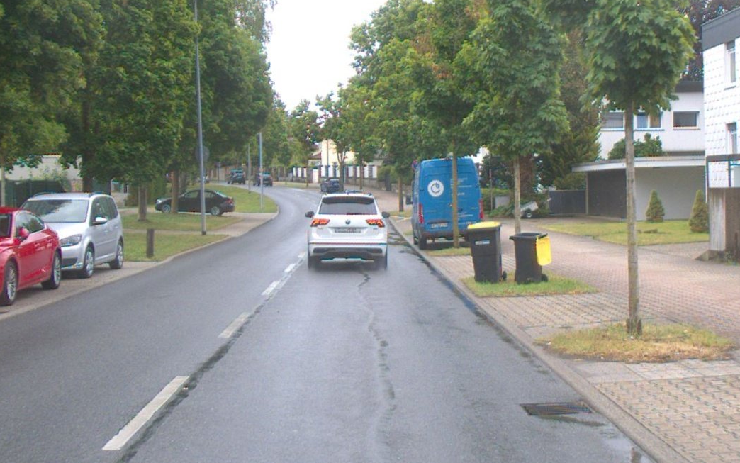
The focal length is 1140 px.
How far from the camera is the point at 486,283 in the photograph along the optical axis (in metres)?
20.2

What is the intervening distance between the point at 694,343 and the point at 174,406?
5.45 meters

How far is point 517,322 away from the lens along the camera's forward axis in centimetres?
1450

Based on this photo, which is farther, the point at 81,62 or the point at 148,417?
the point at 81,62

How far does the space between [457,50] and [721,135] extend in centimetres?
1406

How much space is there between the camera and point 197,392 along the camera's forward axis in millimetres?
9441

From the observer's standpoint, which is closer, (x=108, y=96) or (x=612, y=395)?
(x=612, y=395)

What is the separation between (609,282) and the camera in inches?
786

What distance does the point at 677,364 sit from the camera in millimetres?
10562

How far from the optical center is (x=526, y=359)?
37.2 ft

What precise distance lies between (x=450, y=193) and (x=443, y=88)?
4.18 m

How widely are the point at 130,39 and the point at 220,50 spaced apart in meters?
6.64

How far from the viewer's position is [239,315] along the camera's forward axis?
1567 centimetres

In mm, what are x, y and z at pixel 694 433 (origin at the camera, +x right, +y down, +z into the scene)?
(2127, 1264, 7521)

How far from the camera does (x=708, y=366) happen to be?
10.2 metres

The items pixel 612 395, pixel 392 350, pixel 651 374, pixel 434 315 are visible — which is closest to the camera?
pixel 612 395

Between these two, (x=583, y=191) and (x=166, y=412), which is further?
(x=583, y=191)

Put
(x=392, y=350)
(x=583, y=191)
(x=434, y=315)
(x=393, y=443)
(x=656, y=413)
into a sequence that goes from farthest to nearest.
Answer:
(x=583, y=191) → (x=434, y=315) → (x=392, y=350) → (x=656, y=413) → (x=393, y=443)

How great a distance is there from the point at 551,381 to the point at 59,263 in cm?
1217

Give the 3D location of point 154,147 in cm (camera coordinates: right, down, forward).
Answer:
(-759, -280, 4031)

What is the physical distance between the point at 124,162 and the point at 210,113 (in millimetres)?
11285

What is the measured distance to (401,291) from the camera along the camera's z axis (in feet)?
66.4

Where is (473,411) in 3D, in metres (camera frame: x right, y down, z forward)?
(0.78, 1.29, 8.63)
